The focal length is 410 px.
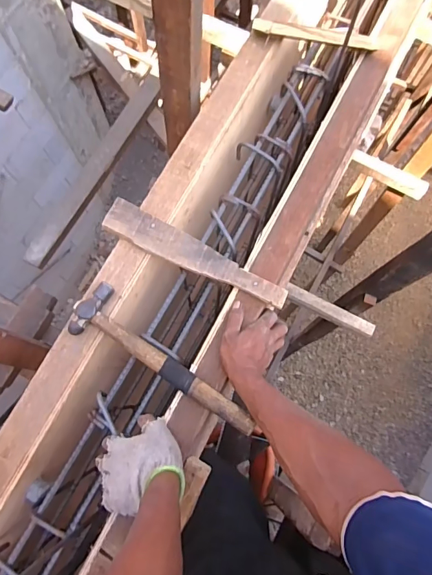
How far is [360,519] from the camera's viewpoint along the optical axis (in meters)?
0.353

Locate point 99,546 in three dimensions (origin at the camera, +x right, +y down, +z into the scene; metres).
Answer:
(-0.164, 0.365, 0.569)

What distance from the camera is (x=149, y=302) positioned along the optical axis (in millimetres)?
802

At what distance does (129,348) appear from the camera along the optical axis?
0.625 meters

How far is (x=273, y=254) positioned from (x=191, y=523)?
440mm

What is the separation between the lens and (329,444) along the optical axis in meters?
0.438

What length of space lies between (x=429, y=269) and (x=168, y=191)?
61.9 cm

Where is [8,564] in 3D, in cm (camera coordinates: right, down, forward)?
(-31.3, 41.8, 60.9)

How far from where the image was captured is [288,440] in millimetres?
481

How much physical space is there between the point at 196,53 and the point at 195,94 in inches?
3.67

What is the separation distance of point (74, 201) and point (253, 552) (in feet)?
6.529

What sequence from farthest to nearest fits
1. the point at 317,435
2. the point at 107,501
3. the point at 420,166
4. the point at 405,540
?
the point at 420,166 → the point at 107,501 → the point at 317,435 → the point at 405,540

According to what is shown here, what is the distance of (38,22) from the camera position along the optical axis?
7.146 feet

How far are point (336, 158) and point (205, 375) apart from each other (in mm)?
447

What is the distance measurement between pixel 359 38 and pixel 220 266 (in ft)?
1.748

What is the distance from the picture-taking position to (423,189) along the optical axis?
1.380 meters

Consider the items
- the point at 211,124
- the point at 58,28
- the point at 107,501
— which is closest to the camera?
the point at 107,501

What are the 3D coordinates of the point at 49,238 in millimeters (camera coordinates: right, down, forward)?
(-875, -257, 2130)

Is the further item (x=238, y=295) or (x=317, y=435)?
(x=238, y=295)

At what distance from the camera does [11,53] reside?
6.907 ft

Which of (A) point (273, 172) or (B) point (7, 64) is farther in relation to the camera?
(B) point (7, 64)

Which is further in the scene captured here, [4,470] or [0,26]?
[0,26]

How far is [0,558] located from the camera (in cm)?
62.0
